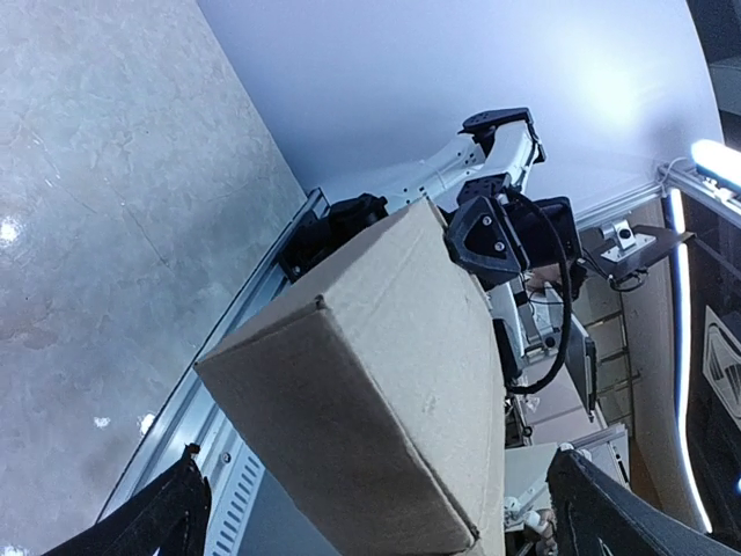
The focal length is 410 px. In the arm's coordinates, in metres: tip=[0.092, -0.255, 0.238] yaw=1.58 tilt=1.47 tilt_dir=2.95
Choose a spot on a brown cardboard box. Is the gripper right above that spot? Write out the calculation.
Brown cardboard box: at (361, 385)
Spot straight below the gripper: (350, 486)
Offset right in the picture ≈ -0.021 m (measured in the arm's xy plane; from this camera angle, the point appears right of the landing spot)
Offset up in the picture ≈ 0.014 m
Picture right, in the arm's axes = (cos(yaw), sin(yaw)) = (cos(1.58), sin(1.58)) = (-0.009, 1.000)
Picture up, in the arm's axes = (-sin(yaw), cos(yaw)) = (-1.000, -0.009)
Move = offset right × picture right + offset up × picture up = -0.021 × (-0.009, 1.000) + 0.014 × (-1.000, -0.009) = (-0.014, -0.021) m
New position = tip + move = (0.092, -0.255) + (-0.014, -0.021) = (0.078, -0.276) m
Distance to move = √((-0.014)² + (-0.021)²) = 0.025 m
Lined up (within 0.02 m)? 0.025 ≥ 0.02, so no
